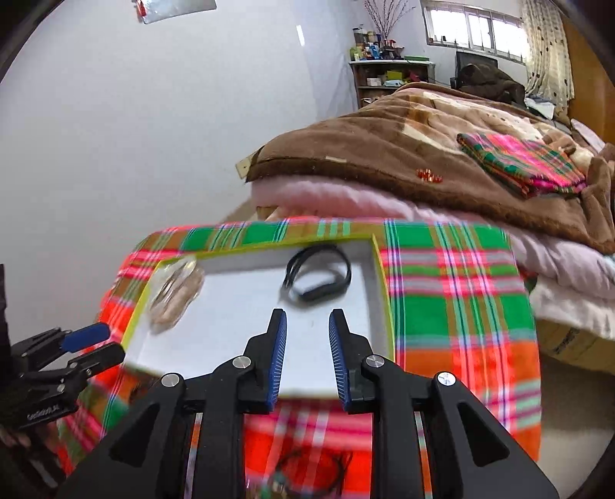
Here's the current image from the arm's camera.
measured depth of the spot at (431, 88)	42.3 in
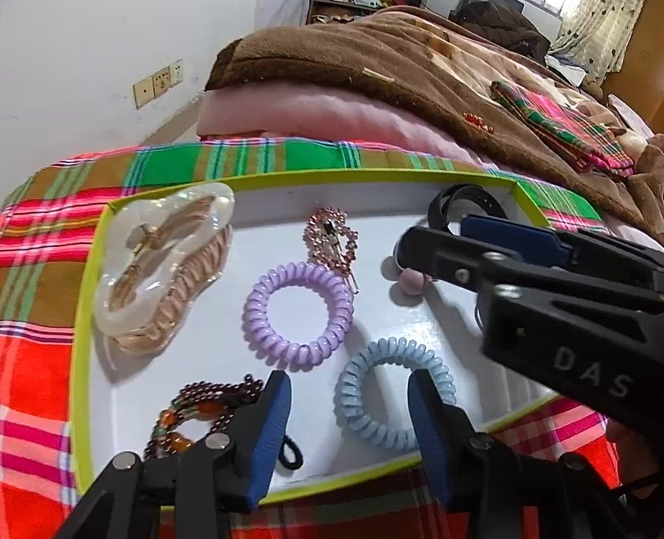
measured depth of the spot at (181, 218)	5.7 in
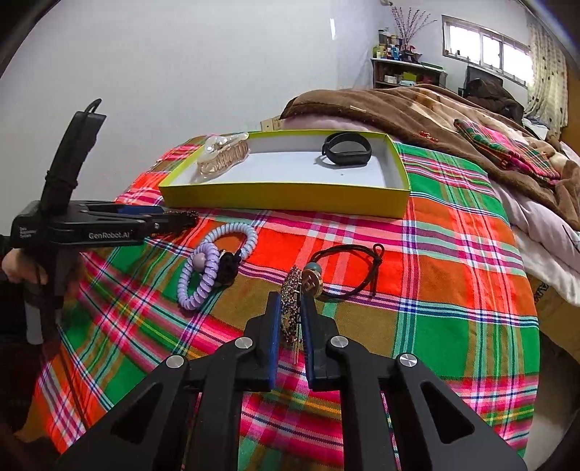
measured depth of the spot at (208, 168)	11.1 in
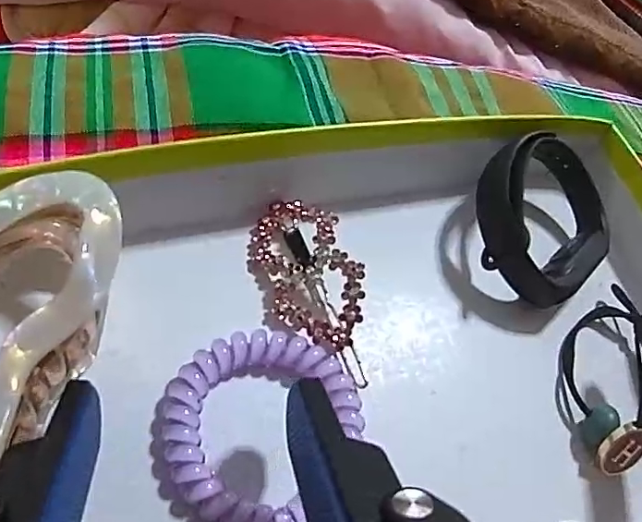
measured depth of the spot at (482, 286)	7.4 in
